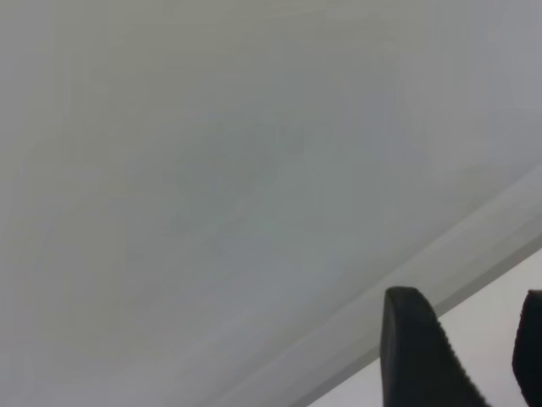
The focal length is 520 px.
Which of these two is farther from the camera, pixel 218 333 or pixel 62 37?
pixel 218 333

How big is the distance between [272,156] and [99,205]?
0.147m

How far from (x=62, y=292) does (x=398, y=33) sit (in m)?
0.355

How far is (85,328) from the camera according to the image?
472 mm

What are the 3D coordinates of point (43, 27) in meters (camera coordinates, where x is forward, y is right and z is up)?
(0.328, -0.146, 0.115)

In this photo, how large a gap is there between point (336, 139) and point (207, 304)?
207 mm

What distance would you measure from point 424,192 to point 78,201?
34.9cm

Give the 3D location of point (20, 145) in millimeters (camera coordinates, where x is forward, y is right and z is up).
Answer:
(360, -176, 45)

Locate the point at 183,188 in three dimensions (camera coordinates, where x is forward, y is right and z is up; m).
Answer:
(0.429, -0.077, 0.018)

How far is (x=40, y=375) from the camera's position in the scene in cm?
48.1

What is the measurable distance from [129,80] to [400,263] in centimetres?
38.3

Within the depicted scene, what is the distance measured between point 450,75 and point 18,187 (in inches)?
14.86

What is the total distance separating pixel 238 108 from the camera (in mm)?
408

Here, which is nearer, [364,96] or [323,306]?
[364,96]

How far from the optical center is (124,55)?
13.93 inches

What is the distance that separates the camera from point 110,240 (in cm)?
42.9

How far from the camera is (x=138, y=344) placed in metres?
0.511

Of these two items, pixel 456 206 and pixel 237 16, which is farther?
pixel 456 206

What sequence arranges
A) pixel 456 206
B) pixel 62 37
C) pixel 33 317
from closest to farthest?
pixel 62 37 < pixel 33 317 < pixel 456 206

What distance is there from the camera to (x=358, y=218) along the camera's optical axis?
1.765ft

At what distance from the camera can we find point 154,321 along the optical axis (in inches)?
19.78

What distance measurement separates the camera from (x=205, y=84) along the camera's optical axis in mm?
386

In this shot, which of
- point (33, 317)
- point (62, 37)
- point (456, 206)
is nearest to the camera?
point (62, 37)
